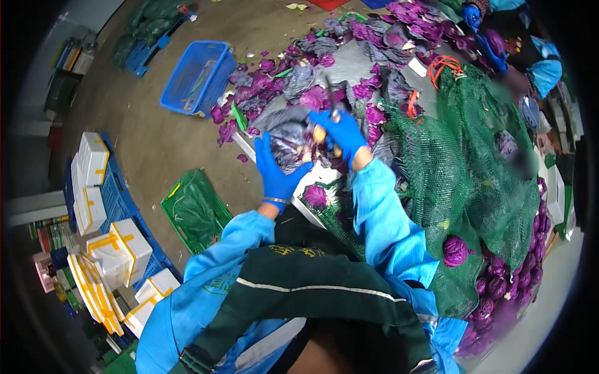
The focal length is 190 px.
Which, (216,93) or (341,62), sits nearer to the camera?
(341,62)

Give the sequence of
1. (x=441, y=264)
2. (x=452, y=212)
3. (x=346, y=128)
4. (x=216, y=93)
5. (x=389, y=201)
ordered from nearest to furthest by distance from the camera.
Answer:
1. (x=389, y=201)
2. (x=346, y=128)
3. (x=452, y=212)
4. (x=441, y=264)
5. (x=216, y=93)

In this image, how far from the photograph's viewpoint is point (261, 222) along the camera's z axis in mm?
370

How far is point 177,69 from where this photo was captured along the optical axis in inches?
42.14

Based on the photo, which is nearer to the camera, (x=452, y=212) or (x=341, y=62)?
(x=452, y=212)

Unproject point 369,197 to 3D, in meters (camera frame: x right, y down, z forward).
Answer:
(0.130, 0.024, 0.329)

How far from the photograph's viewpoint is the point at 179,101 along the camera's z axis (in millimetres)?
1225

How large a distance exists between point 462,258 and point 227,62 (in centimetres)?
171.3

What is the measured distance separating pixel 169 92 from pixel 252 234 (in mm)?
1433

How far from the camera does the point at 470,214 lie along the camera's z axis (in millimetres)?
387

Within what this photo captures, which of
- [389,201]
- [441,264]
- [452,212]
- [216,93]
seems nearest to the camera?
[389,201]

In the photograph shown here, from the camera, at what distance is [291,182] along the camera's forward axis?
15.92 inches

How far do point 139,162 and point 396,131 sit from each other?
2.23m

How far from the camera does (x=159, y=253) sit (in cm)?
145.7

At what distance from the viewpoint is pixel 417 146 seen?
1.298 ft

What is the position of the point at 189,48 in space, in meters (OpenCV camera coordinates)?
(-0.816, -1.033, 1.003)

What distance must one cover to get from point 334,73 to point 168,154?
5.290ft

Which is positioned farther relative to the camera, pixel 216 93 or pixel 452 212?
pixel 216 93

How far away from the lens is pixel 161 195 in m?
1.51

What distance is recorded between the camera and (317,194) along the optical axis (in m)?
0.54

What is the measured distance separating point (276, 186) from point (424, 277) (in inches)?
13.15

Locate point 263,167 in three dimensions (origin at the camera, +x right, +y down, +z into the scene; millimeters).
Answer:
(-73, -38, 415)

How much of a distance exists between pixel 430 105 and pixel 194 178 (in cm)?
137.4
